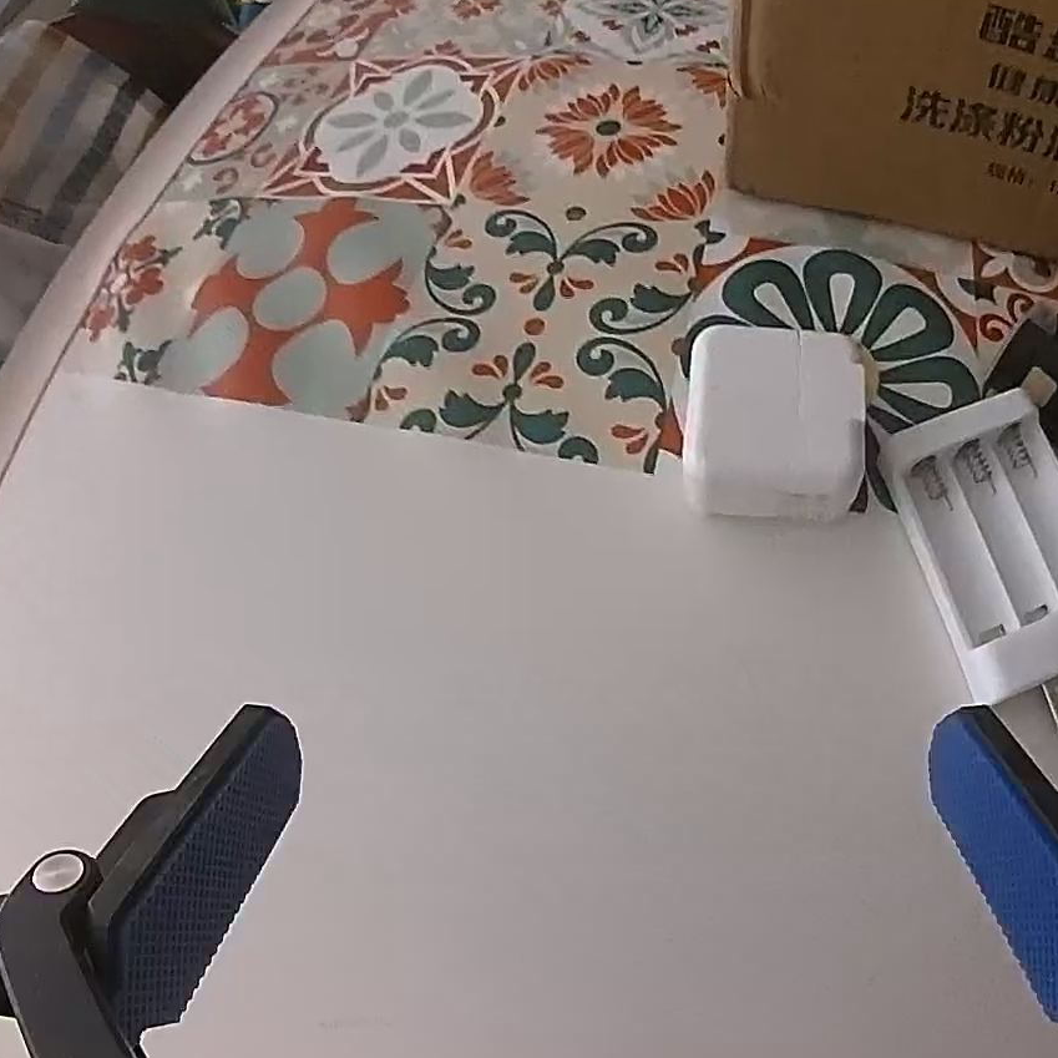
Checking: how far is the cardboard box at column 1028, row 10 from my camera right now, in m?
It's roughly 0.15 m from the lens.
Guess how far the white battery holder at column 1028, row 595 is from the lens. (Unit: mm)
179 mm from the camera.
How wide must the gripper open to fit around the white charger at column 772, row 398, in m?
Just about 0.04 m.
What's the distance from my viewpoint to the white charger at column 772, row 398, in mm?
Estimated at 183 mm.
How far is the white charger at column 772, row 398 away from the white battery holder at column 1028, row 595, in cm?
Just about 9 cm.
